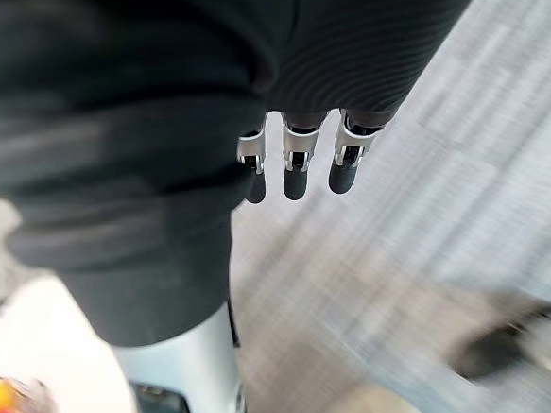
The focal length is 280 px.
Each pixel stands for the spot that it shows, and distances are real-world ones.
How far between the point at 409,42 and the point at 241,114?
0.148ft

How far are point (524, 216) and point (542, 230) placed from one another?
3.3cm

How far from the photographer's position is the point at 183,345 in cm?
6.5

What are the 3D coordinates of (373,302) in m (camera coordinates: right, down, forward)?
(0.192, 0.189, 0.552)

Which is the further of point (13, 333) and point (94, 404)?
point (13, 333)

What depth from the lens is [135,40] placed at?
4.3 cm

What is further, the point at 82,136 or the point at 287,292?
the point at 287,292

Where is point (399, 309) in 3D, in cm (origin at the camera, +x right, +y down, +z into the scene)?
(23.4, 19.5, 53.3)

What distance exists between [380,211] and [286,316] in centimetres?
30.0

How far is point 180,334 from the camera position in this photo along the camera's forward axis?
6.5cm

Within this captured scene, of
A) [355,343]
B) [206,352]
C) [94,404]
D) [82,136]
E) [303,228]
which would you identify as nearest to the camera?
[82,136]

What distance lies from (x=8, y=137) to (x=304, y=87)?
0.214 feet

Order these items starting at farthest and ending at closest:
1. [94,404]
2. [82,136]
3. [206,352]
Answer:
1. [94,404]
2. [206,352]
3. [82,136]

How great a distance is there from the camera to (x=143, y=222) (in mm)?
54

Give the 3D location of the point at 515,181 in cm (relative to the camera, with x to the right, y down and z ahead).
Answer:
(42.0, -4.3, 50.3)

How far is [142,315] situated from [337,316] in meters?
0.571

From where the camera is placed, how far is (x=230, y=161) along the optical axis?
65 mm

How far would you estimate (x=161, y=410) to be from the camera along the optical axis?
6.7cm

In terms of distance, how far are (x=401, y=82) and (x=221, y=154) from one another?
5.9 cm

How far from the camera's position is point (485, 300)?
19.13 inches

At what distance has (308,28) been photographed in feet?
0.203

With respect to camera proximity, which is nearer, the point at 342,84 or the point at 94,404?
the point at 342,84

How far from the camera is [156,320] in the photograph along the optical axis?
0.061m
